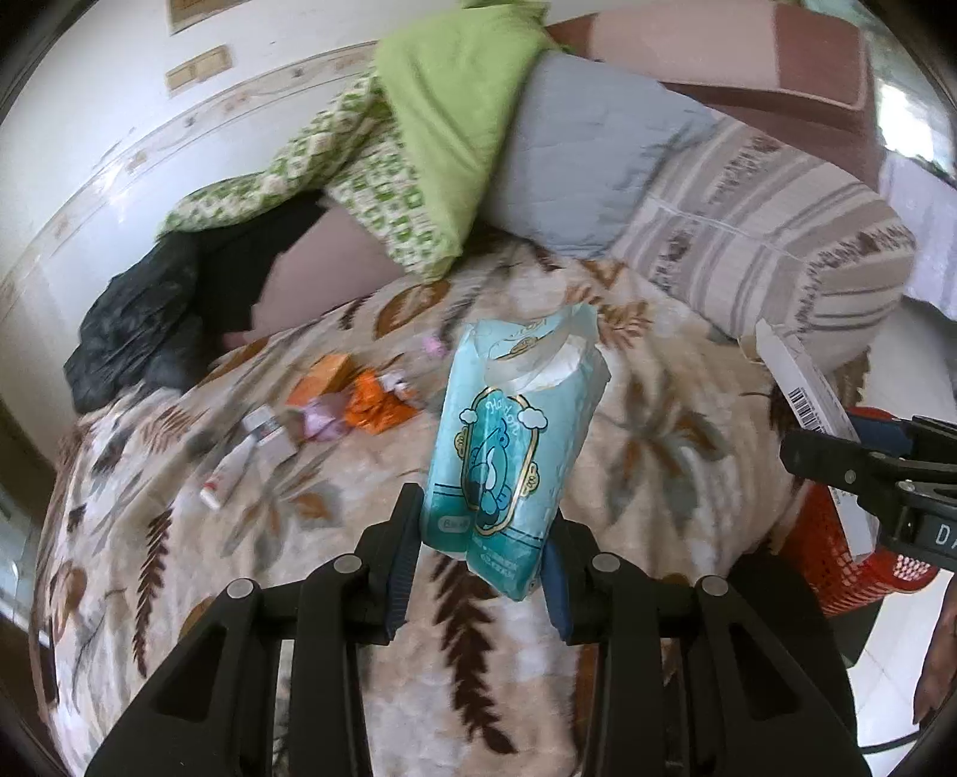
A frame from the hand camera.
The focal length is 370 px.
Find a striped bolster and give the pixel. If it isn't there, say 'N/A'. (772, 239)
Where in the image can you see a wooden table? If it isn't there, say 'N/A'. N/A
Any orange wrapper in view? Yes
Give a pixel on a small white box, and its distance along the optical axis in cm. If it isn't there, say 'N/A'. (267, 428), 35 cm
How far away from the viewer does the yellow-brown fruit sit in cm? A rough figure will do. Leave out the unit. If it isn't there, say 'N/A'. N/A
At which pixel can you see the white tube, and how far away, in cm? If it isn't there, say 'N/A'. (225, 479), 33 cm
